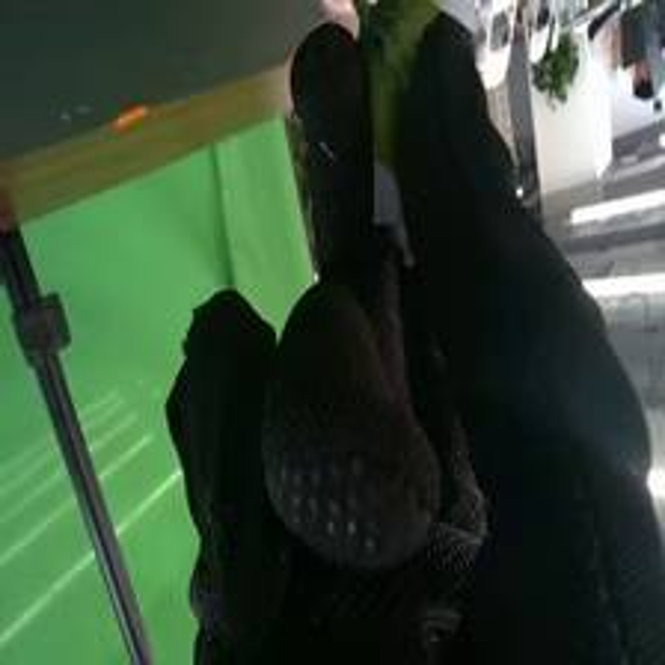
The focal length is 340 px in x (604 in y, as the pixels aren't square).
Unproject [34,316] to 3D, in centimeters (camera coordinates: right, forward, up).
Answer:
(-28.1, 31.0, 0.7)

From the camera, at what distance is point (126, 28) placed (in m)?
0.171

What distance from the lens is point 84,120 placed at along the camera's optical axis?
0.716 feet

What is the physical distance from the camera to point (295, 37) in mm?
275

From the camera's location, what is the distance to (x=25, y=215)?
0.296 metres

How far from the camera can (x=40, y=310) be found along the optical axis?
313 mm

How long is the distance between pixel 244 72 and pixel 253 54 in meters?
0.021

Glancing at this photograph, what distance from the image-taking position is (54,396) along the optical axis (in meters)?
0.324

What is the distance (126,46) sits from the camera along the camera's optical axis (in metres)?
0.181

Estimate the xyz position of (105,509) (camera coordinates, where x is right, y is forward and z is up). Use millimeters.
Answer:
(-244, 353, -107)

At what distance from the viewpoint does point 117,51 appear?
182 mm

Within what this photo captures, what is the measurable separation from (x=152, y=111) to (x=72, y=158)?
0.212 ft

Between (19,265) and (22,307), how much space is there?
0.022 metres

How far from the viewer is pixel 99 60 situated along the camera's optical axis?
181 millimetres

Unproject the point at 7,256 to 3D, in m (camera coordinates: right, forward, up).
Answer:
(-0.298, 0.303, 0.037)

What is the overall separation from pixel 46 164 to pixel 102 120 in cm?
5.2
